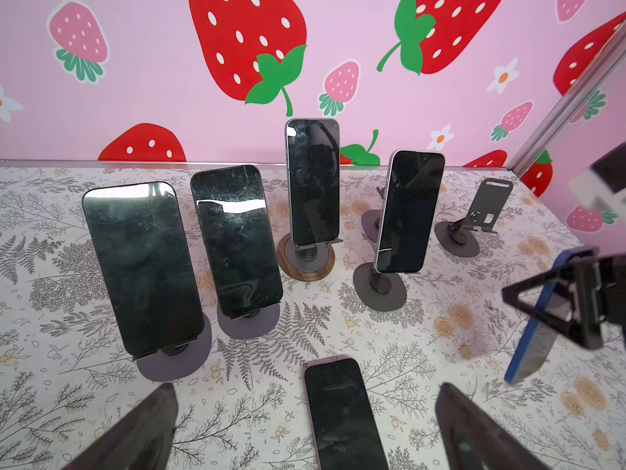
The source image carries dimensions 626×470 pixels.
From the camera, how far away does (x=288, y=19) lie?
1.388ft

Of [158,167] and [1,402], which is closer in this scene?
[1,402]

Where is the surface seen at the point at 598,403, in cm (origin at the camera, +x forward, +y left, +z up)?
(35.3, -38.6, -21.2)

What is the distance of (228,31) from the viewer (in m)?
0.417

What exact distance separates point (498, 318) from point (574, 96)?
0.543 m

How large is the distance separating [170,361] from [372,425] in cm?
23.9

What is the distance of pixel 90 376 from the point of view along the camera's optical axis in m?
0.276

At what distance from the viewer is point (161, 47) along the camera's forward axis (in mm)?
412

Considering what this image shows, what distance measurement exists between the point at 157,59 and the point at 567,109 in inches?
33.53

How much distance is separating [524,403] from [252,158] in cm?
58.9

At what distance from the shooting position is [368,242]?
46.7 cm

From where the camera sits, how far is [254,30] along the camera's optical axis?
0.423 m

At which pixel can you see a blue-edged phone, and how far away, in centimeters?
(532,329), 25.6 centimeters

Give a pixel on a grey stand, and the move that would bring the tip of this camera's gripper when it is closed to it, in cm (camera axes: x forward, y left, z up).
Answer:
(475,219), offset (36.4, -28.0, 7.7)

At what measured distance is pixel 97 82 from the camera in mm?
423

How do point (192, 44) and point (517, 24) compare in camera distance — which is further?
point (517, 24)

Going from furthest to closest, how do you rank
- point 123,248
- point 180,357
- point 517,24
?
point 517,24 > point 180,357 > point 123,248

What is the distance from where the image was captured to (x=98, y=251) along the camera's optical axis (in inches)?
8.76

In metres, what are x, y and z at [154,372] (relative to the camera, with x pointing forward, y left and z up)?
(0.288, 0.180, -0.145)

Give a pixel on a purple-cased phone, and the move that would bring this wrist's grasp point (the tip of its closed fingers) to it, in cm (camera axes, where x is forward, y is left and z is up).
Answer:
(343,415), offset (19.3, -3.7, -13.3)
